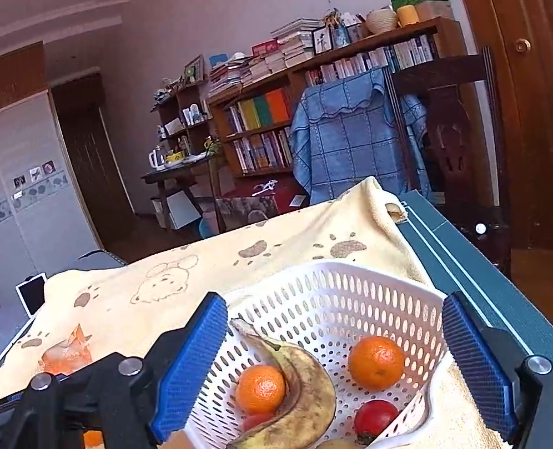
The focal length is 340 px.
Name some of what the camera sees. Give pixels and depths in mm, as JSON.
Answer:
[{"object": "banana", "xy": [302, 405], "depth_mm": 193}, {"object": "white basket", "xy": [313, 283], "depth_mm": 282}]

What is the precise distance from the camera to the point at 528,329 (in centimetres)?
21.1

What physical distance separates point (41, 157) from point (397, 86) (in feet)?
12.05

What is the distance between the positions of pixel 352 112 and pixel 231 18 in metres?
1.38

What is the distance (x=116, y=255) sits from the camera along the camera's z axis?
3.60 metres

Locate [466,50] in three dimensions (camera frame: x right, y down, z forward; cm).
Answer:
(75.6, -72.0, 111.6)

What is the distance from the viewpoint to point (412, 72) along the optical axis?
3.411 ft

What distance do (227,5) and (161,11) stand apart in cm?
111.5

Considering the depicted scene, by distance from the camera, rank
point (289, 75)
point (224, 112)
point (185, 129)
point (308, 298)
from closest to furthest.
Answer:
point (308, 298) → point (289, 75) → point (224, 112) → point (185, 129)

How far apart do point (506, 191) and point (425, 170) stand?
329 millimetres

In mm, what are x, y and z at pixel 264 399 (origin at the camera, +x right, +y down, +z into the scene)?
(-12, 122, 217)

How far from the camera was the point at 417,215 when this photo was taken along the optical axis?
0.46 metres

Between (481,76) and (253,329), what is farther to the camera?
(481,76)

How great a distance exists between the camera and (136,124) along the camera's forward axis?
3995 millimetres

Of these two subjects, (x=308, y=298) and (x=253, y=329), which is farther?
(x=308, y=298)

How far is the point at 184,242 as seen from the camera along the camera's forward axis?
10.593 feet

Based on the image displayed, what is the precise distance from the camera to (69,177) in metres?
3.33

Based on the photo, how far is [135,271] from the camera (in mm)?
564
